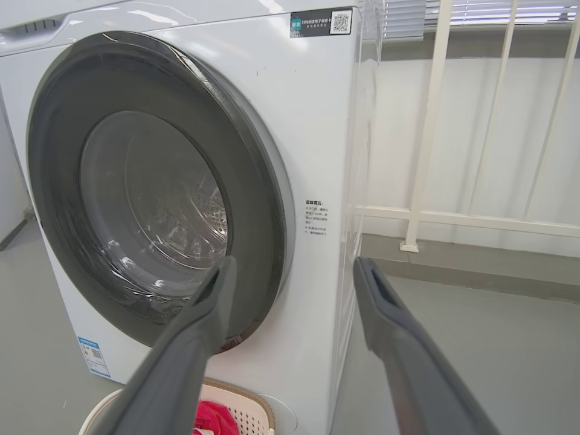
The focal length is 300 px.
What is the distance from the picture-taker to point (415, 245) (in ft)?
4.285

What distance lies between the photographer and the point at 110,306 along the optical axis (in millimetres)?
529

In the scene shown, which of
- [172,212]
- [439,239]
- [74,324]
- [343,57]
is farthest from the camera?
[439,239]

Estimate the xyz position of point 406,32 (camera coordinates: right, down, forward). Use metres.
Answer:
(0.437, -0.692, 1.163)

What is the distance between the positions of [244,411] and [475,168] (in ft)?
4.063

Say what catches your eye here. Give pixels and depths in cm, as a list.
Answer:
- washing machine (315,139): 36.6 cm
- white railing (429,116): 115.1 cm
- basket (237,408): 53.4 cm

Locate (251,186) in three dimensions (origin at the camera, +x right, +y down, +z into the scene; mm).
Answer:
(-47, -35, 353)

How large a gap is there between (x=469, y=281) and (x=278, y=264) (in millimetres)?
1060

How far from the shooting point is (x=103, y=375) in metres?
0.685

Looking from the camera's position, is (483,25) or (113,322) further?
(483,25)

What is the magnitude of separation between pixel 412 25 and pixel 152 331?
132.1cm

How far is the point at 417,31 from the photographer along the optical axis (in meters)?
1.151

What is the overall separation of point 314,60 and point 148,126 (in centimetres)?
26.1

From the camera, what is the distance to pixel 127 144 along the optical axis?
1.618ft

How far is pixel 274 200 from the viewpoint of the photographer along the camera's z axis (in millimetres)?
350

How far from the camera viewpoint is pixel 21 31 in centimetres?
46.0

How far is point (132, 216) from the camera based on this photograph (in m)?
0.573

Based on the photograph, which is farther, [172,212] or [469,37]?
[469,37]
